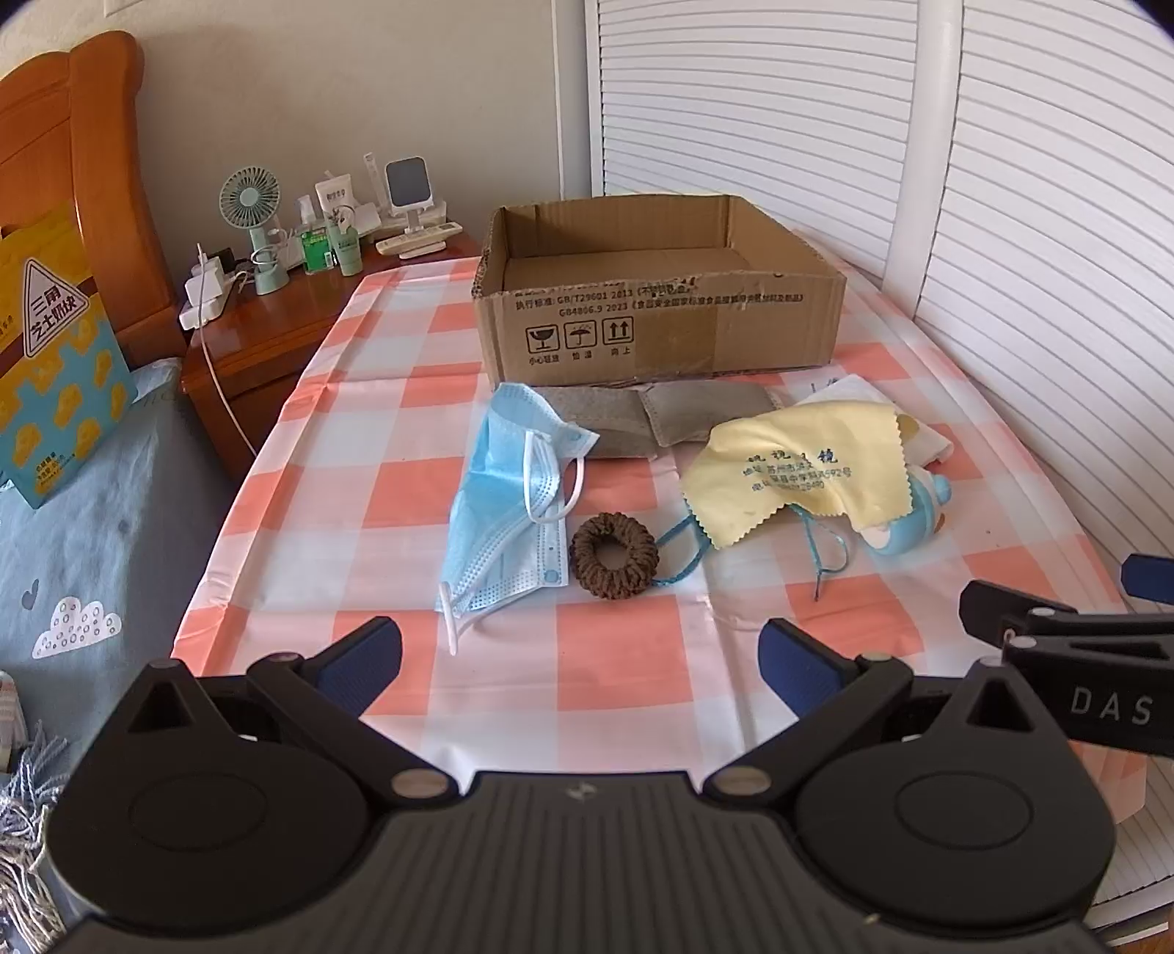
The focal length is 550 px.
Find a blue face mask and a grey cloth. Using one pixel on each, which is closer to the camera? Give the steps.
Blue face mask: pixel (507, 521), depth ≈ 26.7 cm
Grey cloth: pixel (682, 409), depth ≈ 33.0 cm
Depths: 26.7 < 33.0
Answer: blue face mask
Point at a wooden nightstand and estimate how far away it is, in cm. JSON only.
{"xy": [263, 343], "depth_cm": 59.9}
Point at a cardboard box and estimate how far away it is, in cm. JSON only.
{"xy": [613, 289], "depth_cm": 31.8}
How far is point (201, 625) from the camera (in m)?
0.241
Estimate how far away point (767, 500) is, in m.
0.258
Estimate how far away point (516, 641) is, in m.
0.237
